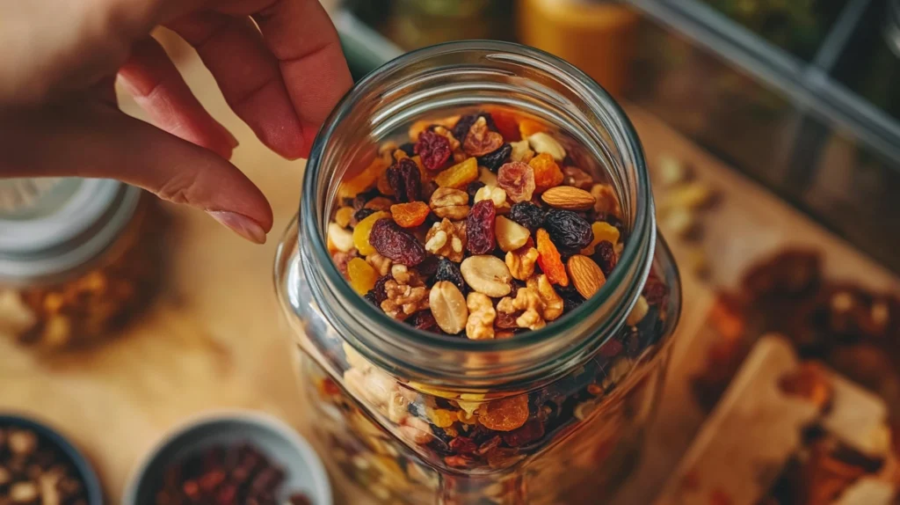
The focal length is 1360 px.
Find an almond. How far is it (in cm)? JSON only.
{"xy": [569, 198], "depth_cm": 41.5}
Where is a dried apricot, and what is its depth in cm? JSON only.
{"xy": [551, 259], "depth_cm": 40.3}
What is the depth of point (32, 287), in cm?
54.9
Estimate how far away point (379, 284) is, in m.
0.407
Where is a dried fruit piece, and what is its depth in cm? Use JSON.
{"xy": [396, 243], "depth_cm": 40.5}
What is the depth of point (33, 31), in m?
0.369
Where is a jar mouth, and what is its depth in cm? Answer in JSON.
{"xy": [526, 340], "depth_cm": 36.8}
